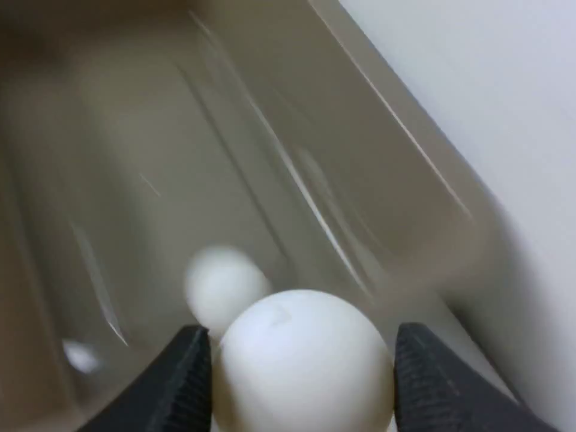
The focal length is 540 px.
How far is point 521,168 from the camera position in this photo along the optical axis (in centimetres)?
24.9

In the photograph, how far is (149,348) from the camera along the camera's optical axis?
0.280 meters

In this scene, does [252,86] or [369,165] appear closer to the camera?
[369,165]

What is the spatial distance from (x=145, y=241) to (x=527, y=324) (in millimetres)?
214

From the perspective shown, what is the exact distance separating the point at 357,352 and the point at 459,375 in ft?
0.068

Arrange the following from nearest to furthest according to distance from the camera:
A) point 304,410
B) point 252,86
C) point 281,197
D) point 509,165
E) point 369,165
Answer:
point 304,410, point 509,165, point 369,165, point 281,197, point 252,86

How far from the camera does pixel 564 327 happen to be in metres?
0.263

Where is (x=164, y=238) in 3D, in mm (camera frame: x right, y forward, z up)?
(-72, 316, -13)

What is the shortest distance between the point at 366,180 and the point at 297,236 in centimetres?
5.3

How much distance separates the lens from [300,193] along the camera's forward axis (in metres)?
0.344

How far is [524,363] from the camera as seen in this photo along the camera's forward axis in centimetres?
29.9

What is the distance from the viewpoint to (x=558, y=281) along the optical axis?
255 mm

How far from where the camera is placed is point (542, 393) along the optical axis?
0.294 meters

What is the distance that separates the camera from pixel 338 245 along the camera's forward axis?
322 millimetres

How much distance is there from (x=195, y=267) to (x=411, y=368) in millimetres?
219

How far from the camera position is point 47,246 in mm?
306

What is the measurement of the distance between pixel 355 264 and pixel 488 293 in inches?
2.96

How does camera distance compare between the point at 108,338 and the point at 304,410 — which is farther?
the point at 108,338

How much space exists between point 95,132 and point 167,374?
29.6 centimetres

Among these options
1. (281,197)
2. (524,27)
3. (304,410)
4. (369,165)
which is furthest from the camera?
(281,197)

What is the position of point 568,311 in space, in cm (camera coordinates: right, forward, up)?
(13.2, 25.7, -4.5)

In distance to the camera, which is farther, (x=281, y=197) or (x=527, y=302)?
(x=281, y=197)

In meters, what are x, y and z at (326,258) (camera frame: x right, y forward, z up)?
(0.022, 0.315, -0.025)
